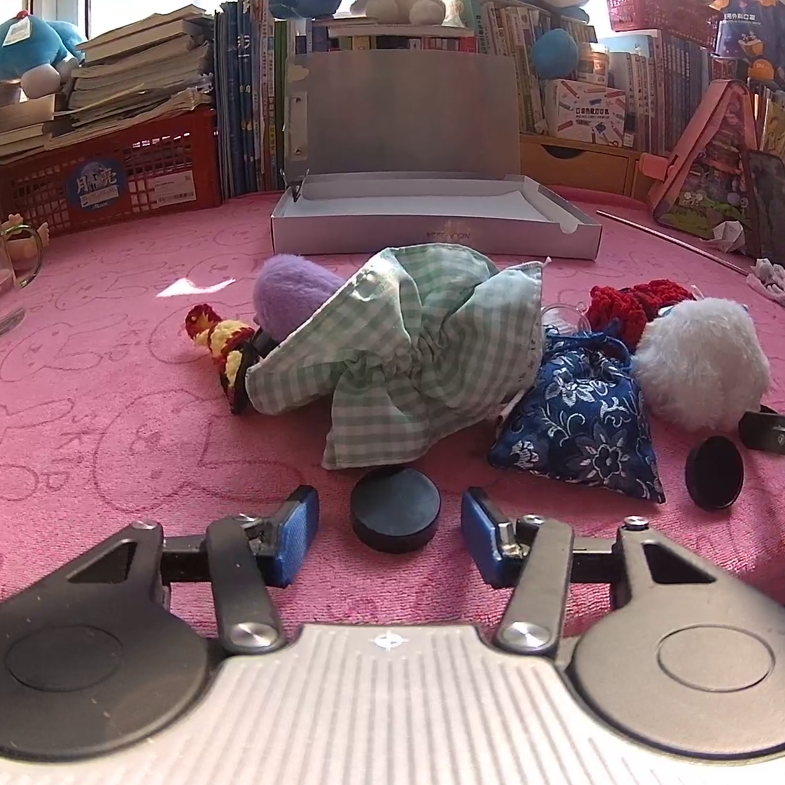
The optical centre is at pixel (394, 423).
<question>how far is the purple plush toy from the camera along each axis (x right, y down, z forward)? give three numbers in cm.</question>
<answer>-4.1, -4.3, 18.8</answer>
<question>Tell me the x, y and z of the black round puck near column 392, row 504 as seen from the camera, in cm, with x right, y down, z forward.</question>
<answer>0.1, 4.2, 16.3</answer>
